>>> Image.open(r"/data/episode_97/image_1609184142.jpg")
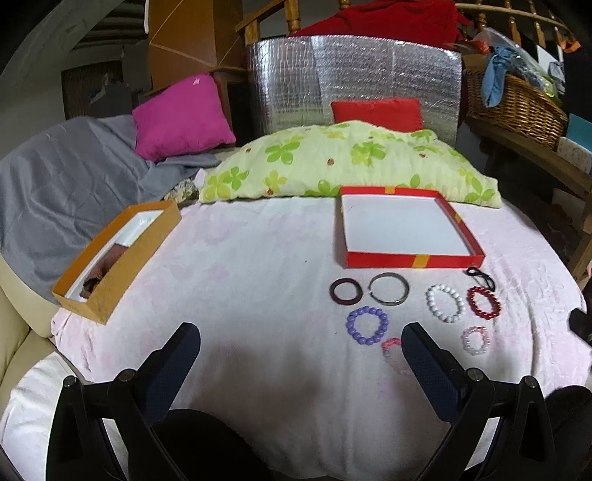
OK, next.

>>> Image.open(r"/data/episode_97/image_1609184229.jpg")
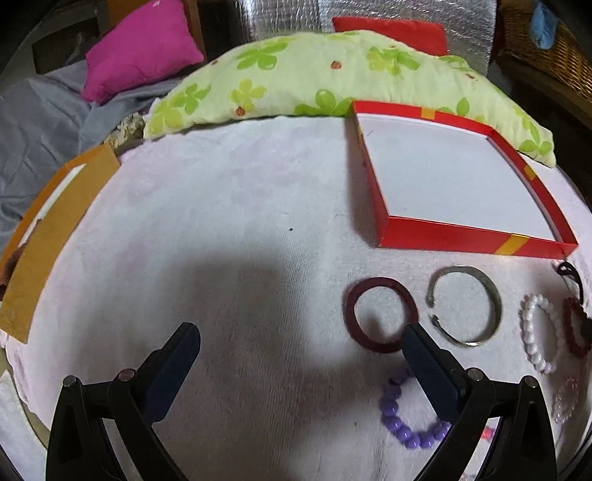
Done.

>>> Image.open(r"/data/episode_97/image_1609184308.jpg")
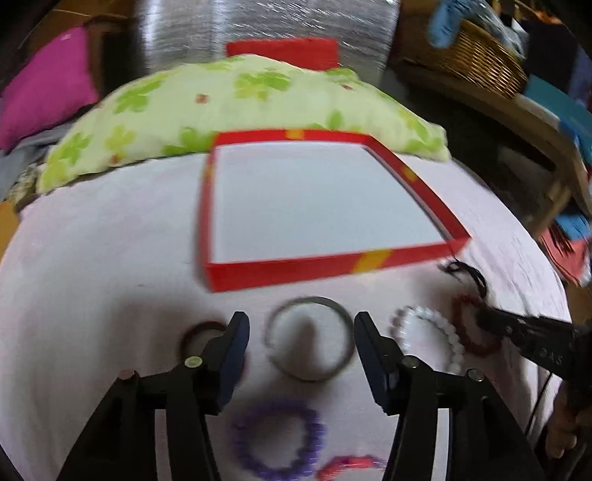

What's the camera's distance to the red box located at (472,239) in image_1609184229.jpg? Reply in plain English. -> 144 millimetres, roughly.
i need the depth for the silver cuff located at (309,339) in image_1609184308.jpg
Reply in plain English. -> About 152 millimetres from the camera.
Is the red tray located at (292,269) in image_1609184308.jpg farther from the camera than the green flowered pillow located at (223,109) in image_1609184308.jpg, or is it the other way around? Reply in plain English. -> the green flowered pillow
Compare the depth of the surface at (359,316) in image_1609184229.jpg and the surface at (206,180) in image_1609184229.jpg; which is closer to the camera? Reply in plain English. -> That would be the surface at (359,316) in image_1609184229.jpg.
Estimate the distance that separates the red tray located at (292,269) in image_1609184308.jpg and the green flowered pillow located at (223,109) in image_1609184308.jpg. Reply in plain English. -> 294 millimetres
